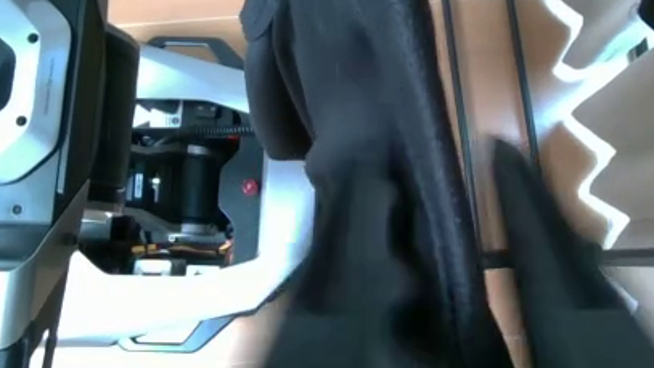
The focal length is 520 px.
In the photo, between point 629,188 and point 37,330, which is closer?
point 37,330

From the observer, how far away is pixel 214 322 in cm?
100.2

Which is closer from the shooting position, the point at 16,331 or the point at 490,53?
the point at 16,331

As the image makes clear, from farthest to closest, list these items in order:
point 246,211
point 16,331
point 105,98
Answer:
1. point 246,211
2. point 105,98
3. point 16,331

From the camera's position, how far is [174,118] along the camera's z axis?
101.3 cm

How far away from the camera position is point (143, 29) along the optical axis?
1.25m

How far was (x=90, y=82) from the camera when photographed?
437 millimetres

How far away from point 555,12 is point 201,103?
86.3 centimetres

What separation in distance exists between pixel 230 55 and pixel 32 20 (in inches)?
23.78

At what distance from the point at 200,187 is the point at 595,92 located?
906mm

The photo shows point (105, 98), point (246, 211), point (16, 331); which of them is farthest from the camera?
point (246, 211)

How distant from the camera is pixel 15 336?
36.1 cm

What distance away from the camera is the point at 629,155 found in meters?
1.03

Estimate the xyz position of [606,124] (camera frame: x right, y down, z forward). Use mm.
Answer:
(641, -136, 1111)

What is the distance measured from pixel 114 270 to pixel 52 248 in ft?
2.25

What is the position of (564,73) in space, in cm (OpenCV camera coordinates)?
(57.8, -27.0, 118.8)

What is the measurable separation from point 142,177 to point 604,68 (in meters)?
1.02

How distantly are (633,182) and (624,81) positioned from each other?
22.0 cm

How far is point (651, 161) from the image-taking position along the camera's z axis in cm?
95.1

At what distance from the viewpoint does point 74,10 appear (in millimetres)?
419

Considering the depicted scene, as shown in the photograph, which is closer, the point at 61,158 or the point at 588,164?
the point at 61,158

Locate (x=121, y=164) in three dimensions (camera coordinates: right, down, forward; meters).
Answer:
(-0.192, -0.019, 0.519)

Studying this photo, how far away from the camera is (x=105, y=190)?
1.637 feet
